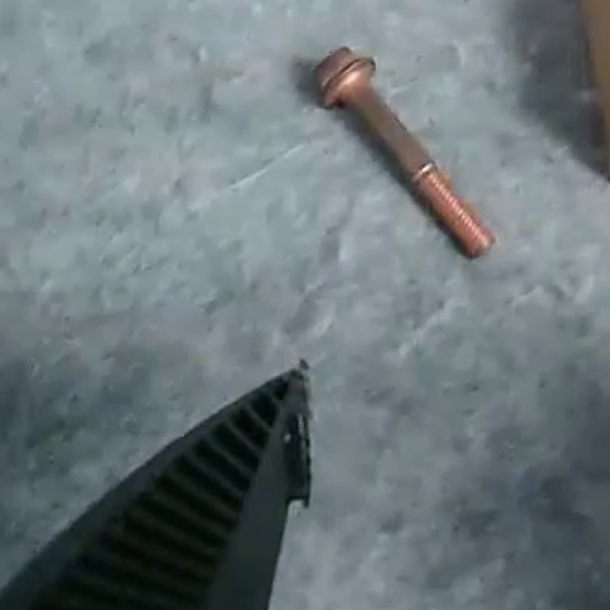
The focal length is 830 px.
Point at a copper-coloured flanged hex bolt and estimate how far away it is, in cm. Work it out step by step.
Location: (343, 74)
Opposite edges: (330, 56), (467, 255)
Span in the image = √((467 - 330)² + (255 - 56)²) = 242 px
Actual span ≈ 7.3 cm
Distance = focal length · actual span / span in the image = 830 · 7.3 / 242 = 25.0 cm
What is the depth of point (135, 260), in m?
0.218
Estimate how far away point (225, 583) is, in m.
0.092
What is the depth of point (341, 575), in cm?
19.0
